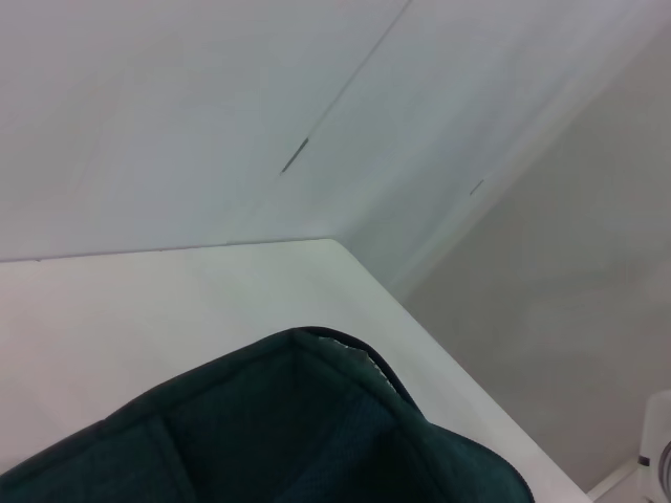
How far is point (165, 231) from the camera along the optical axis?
1.816 ft

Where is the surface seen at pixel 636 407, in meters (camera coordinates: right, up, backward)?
(0.724, -0.360, -1.515)

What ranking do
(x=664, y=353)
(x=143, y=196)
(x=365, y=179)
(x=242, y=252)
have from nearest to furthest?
(x=143, y=196) → (x=242, y=252) → (x=365, y=179) → (x=664, y=353)

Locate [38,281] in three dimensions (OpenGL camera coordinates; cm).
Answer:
(-20.1, -1.9, -44.7)

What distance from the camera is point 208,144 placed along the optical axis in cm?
50.1

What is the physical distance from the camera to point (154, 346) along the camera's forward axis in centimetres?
47.4

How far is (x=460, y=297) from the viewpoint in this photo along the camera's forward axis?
1.660 meters

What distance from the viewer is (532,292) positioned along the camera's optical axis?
1.591m

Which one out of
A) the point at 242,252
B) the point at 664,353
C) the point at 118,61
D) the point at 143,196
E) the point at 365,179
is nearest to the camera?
the point at 118,61

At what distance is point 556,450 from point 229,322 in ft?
4.221

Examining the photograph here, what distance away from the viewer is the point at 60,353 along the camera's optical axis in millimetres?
410

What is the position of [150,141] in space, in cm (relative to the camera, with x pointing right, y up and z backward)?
(-12.5, 7.9, -45.1)

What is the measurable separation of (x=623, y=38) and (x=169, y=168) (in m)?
1.054

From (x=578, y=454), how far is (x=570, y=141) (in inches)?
29.88

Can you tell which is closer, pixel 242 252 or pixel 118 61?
pixel 118 61

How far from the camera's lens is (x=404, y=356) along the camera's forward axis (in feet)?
2.474

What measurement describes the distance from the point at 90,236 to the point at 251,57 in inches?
7.08

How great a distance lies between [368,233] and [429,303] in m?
0.748

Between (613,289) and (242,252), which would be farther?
(613,289)

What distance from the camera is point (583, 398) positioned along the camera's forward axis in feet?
5.122

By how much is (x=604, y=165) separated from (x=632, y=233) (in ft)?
0.562

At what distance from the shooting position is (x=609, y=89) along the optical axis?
1.494 meters

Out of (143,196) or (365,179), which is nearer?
(143,196)
